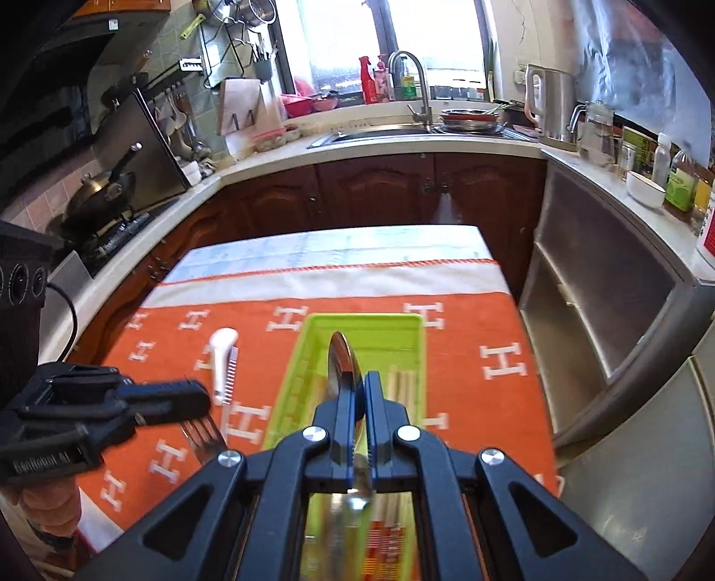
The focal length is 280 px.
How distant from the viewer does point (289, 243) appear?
51.5cm

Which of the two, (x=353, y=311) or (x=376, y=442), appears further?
(x=353, y=311)

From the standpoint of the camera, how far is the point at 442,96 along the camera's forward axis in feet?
3.198

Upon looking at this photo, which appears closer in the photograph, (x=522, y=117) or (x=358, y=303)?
(x=358, y=303)

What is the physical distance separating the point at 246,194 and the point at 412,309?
31.02 inches

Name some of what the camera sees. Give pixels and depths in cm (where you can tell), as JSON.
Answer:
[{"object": "fork", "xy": [203, 436]}, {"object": "green tray", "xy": [402, 326], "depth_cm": 27.1}, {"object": "steel cabinet", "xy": [595, 268]}, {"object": "white ceramic spoon", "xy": [221, 362], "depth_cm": 29.6}]

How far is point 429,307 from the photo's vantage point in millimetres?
332

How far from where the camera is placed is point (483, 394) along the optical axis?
23.6cm

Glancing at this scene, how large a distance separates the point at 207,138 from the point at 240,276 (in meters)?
0.848

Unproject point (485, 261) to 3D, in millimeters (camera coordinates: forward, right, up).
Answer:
(384, 194, 72)

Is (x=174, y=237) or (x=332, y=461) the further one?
(x=174, y=237)

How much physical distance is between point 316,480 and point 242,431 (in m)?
0.219

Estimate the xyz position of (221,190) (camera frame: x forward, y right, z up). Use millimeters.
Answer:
(811, -480, 412)

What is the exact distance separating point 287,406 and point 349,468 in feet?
0.540

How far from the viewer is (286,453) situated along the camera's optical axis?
2.68 inches

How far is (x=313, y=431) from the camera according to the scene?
7.8 cm

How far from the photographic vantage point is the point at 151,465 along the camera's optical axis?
20.7cm

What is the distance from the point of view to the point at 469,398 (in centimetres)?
23.6
